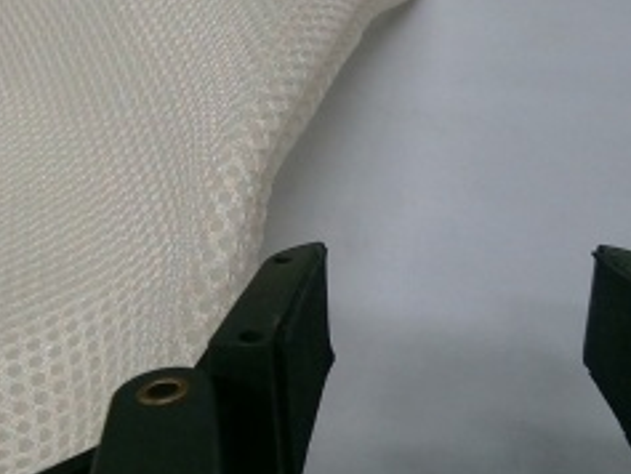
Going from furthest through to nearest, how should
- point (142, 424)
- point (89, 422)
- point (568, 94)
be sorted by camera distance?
1. point (568, 94)
2. point (89, 422)
3. point (142, 424)

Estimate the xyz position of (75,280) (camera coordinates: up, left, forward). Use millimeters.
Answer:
(-12, 62, 163)

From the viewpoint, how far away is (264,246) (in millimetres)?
162

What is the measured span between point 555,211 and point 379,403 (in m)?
0.074

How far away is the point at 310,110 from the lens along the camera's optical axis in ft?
0.540

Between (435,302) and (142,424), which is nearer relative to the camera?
(142,424)

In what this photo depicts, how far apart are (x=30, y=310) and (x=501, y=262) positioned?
121 mm

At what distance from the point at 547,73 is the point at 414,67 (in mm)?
47

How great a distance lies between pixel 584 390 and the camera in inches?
4.75

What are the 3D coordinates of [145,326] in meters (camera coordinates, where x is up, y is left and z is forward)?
(-0.022, 0.041, 0.149)

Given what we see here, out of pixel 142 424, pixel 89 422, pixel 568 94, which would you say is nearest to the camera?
pixel 142 424

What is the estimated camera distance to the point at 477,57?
206 millimetres

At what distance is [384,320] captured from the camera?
0.141 meters

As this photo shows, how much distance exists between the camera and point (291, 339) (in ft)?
0.254

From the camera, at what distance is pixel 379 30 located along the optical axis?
0.224 metres

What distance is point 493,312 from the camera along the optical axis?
0.451 feet

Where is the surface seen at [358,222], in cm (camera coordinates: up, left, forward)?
(0.4, -1.2, 16.2)

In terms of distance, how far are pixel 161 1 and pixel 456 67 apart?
114 mm

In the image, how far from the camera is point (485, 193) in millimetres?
163

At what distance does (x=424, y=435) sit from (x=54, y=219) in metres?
0.124

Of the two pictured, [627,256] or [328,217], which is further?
[328,217]

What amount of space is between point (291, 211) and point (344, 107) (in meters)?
0.048

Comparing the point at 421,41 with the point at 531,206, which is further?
the point at 421,41
